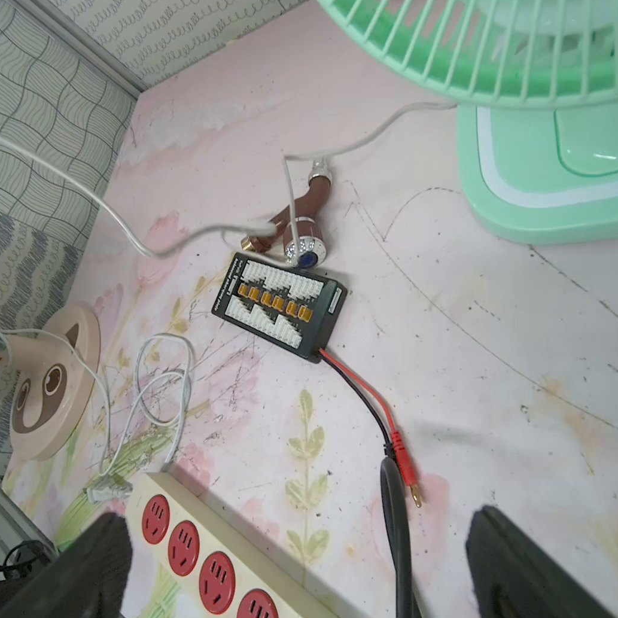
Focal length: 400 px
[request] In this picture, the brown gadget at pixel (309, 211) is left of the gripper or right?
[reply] Right
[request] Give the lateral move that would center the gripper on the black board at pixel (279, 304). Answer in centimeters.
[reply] Left by 1.5 cm
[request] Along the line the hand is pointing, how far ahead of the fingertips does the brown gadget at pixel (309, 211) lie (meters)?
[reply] 0.315 m
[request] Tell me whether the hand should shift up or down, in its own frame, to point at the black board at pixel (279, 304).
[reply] Down
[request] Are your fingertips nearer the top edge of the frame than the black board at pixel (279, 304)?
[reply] No
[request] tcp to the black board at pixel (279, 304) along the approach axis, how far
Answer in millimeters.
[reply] 265 mm
